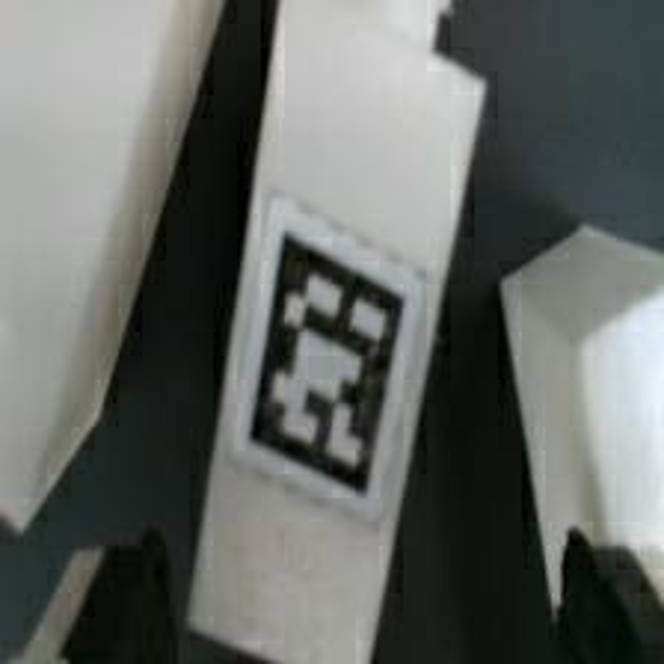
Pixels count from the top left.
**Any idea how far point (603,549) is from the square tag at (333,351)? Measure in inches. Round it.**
It comes to 2 inches.

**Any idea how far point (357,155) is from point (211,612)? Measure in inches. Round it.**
It comes to 2 inches.

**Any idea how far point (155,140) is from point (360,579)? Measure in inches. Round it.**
It comes to 2 inches.

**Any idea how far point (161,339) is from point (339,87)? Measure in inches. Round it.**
It comes to 2 inches.

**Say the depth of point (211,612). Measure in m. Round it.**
Maybe 0.08 metres.

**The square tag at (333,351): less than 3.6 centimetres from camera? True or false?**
false

